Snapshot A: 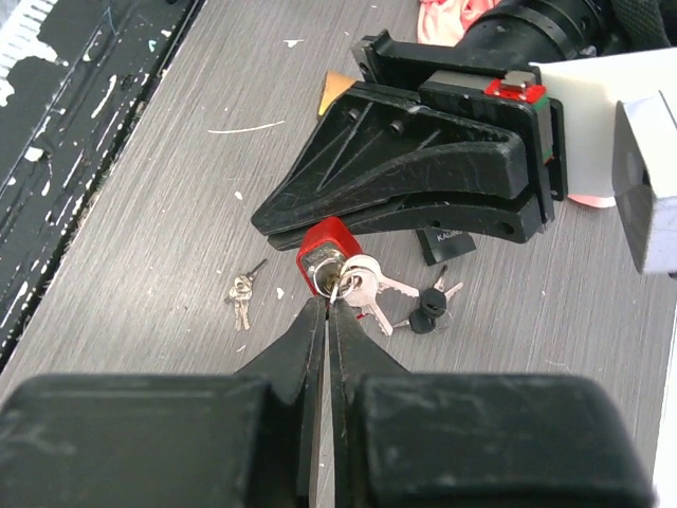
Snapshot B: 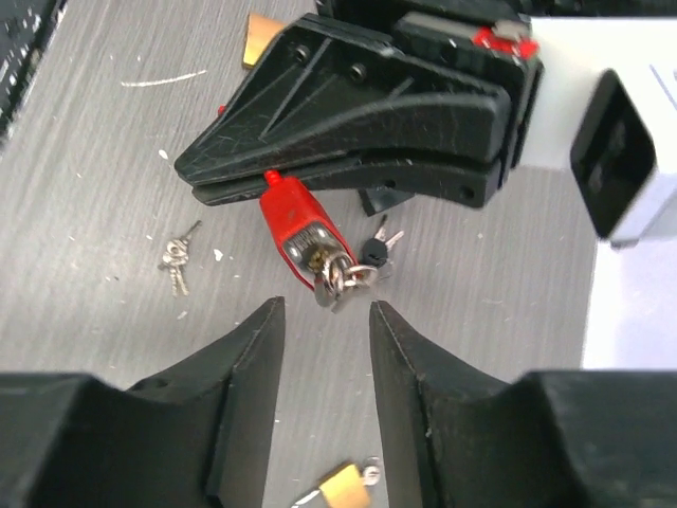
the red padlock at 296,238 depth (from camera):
5.0 inches.
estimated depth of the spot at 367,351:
17.7 inches.
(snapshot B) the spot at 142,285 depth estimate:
14.6 inches.
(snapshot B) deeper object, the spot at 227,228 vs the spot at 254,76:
The spot at 227,228.
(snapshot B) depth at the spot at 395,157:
6.4 inches.
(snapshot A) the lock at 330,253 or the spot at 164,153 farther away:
The spot at 164,153.
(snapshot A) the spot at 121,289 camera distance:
14.8 inches.
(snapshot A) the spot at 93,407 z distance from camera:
1.3 inches.
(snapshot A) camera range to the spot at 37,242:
14.3 inches.
